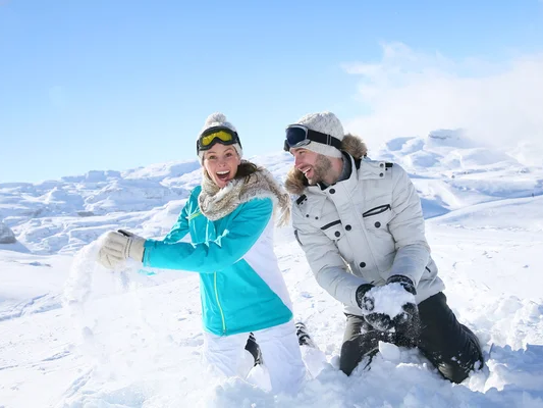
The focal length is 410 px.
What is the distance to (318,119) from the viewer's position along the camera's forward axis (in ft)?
10.0

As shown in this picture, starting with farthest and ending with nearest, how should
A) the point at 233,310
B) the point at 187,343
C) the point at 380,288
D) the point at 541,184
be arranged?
the point at 541,184, the point at 187,343, the point at 233,310, the point at 380,288

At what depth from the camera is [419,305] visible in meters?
2.98

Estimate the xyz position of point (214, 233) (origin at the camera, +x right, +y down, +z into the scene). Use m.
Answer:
(-0.41, 0.21, 2.90)

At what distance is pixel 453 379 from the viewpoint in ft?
8.75

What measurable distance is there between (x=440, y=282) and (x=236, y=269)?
155 centimetres

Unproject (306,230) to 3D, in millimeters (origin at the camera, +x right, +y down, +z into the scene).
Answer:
(272, 204, 3176)

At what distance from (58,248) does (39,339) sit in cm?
5631

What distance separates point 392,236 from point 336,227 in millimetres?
434

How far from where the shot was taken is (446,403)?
84.9 inches

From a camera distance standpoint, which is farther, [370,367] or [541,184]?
[541,184]

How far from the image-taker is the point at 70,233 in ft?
215

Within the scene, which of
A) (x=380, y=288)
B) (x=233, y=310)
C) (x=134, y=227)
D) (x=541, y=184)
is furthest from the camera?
(x=134, y=227)

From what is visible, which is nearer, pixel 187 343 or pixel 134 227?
pixel 187 343

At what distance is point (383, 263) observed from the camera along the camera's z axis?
3026 millimetres

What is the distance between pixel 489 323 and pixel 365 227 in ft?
5.23

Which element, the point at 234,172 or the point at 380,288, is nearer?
the point at 380,288

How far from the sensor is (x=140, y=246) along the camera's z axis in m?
2.51

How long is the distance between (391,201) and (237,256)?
123 centimetres

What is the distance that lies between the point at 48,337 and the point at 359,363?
629cm

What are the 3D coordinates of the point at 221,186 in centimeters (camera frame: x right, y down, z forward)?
(-36, -13, 297)

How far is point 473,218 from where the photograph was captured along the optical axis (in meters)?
28.2

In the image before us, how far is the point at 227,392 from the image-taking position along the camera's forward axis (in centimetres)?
238
